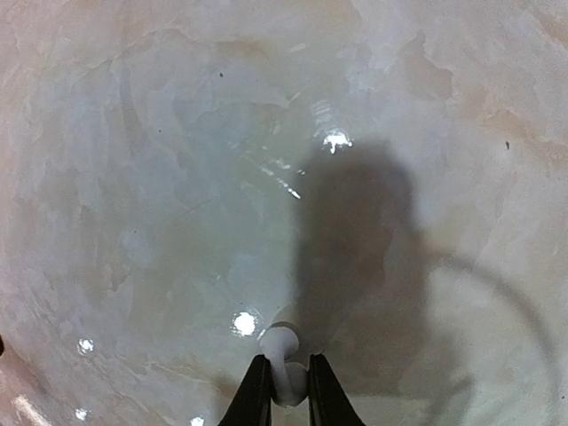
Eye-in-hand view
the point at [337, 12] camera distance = 86 millimetres.
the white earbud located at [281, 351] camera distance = 94 millimetres.
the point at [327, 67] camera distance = 89 millimetres.
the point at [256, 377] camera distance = 76 millimetres.
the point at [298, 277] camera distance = 98 millimetres.
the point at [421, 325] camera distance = 92 millimetres.
